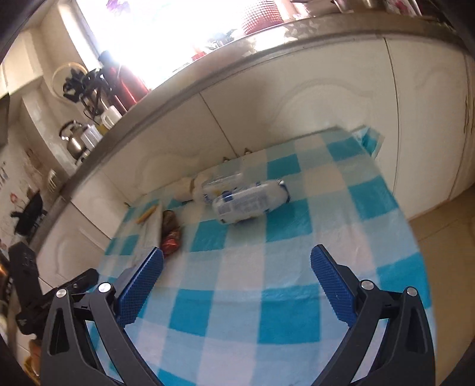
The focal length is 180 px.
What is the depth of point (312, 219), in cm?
19.7
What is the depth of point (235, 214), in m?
0.222
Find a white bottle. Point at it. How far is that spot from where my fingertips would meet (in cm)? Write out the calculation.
Where the fingertips would meet: pixel (240, 247), depth ≈ 12.9 cm
White bottle: pixel (236, 205), depth ≈ 21.8 cm
Ahead = object depth - fingertip depth = 21.8 - 12.9 = 8.9 cm
Right of the fingertips ≈ -0.3 cm
Down from the fingertips ≈ -2.6 cm
Straight-line distance = √(ahead² + right² + down²) = √(8.9² + (-0.3)² + (-2.6)²) = 9.3 cm
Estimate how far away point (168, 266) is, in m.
0.244
